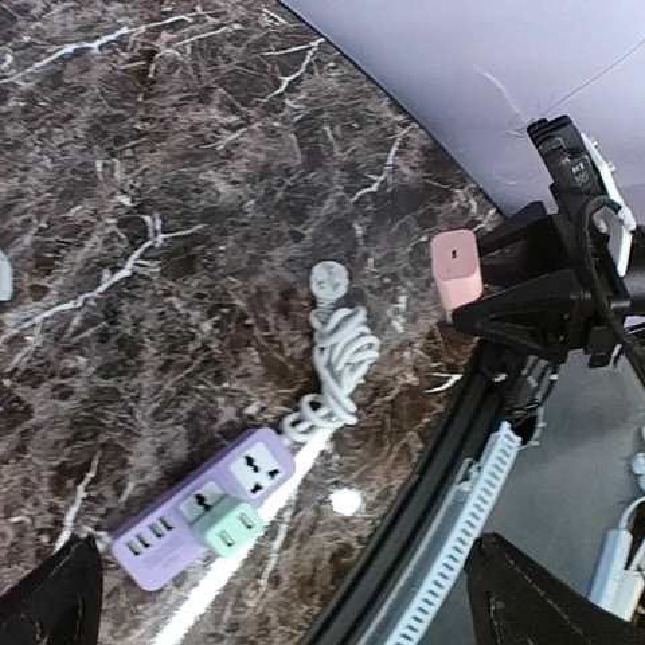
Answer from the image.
If the photo were rotated 90 degrees clockwise, which would be further right: the pink plug or the purple power strip?
=> The pink plug
Rotate the picture 270 degrees clockwise. Does the pink plug end up above or below the purple power strip?
=> Above
If the pink plug should be pushed away from the purple power strip, do the fingers go on its right or left side in the camera image?
=> Left
Using the usual image convention with the origin at the top-left corner, which has a greater row index: the purple power strip or the pink plug?
=> The purple power strip
